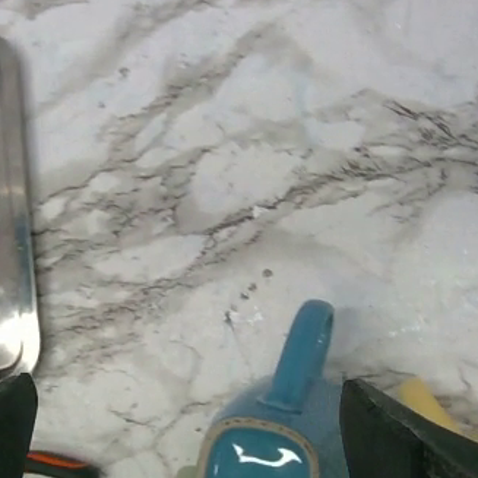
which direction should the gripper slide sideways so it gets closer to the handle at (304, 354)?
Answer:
right
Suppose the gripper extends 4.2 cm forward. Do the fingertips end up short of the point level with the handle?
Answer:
yes
